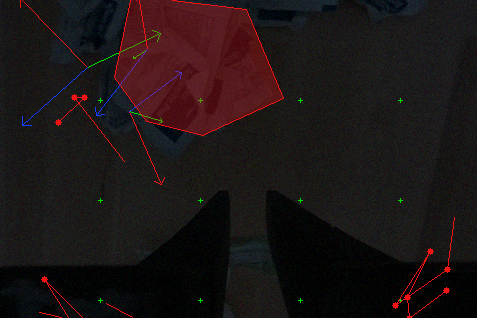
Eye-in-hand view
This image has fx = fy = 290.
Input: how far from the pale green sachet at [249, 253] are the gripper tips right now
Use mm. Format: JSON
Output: {"result_mm": 66}
